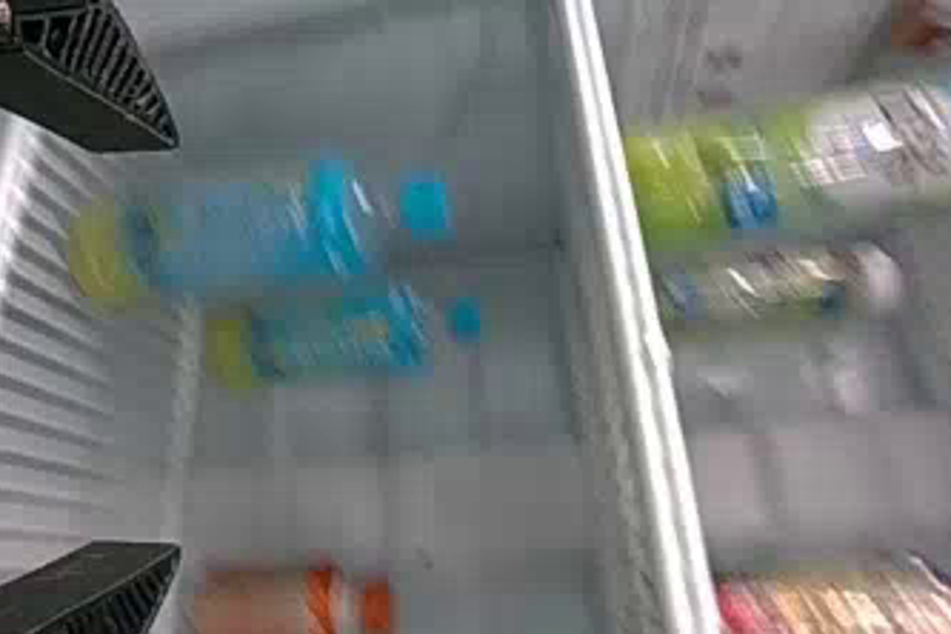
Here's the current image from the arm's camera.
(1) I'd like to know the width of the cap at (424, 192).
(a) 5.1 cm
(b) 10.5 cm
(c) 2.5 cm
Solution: (c)
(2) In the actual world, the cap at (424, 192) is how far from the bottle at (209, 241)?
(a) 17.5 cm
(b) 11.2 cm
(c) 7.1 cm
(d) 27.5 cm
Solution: (b)
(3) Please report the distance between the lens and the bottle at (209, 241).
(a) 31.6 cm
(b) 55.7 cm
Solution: (a)
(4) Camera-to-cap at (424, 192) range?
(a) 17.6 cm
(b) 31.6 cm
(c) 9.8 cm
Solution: (b)
